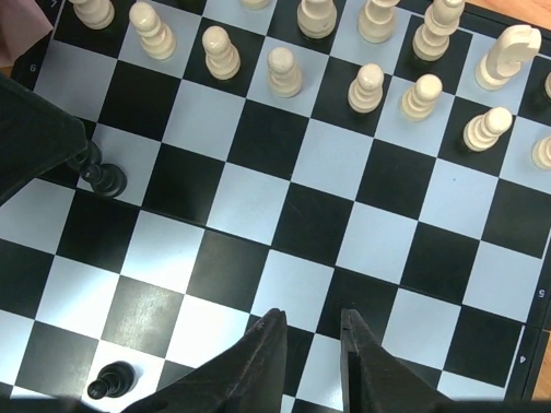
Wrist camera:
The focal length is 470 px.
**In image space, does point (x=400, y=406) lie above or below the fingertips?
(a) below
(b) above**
(a)

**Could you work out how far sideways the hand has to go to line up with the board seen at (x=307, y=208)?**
Left 5 millimeters.

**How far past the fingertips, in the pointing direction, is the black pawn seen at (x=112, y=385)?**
11 millimeters.

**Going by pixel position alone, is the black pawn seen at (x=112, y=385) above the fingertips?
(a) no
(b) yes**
(a)

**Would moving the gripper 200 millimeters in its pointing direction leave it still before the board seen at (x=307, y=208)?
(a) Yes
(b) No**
(b)

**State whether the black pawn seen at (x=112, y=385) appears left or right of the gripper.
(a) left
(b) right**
(a)

